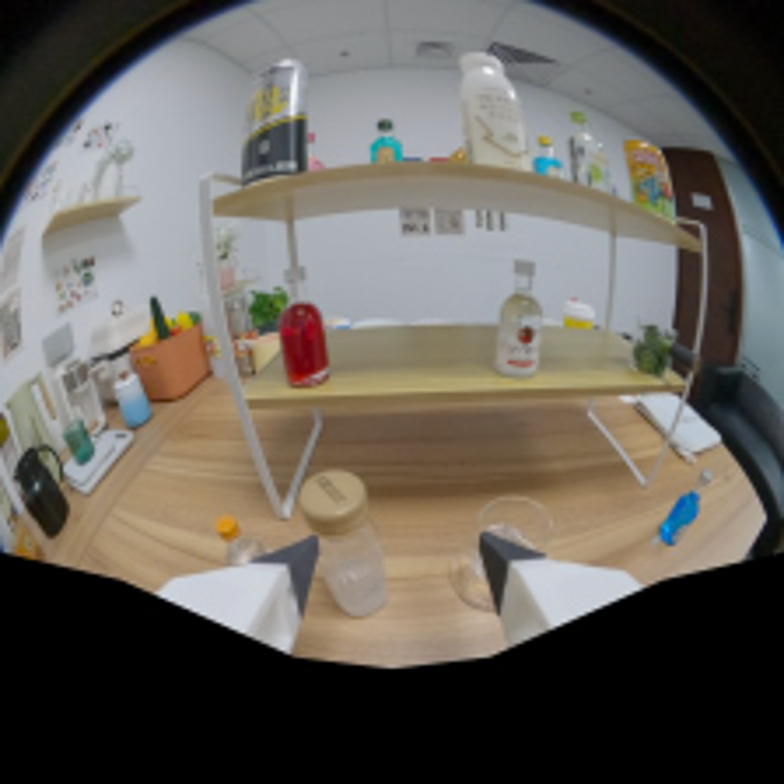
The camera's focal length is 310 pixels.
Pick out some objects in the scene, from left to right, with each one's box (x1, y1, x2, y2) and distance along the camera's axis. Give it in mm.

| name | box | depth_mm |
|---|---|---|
| orange storage basket | [130, 322, 210, 402] | 573 |
| wooden two-tier shelf | [200, 161, 707, 518] | 282 |
| clear glass bottle | [217, 514, 266, 567] | 200 |
| small green potted plant | [248, 287, 287, 336] | 1307 |
| red liquid bottle | [280, 270, 329, 388] | 235 |
| clear glass bottle | [301, 469, 388, 616] | 152 |
| clear glass bottle | [371, 119, 402, 164] | 244 |
| clear wine glass | [448, 497, 553, 612] | 229 |
| clear glass bottle | [497, 259, 542, 378] | 226 |

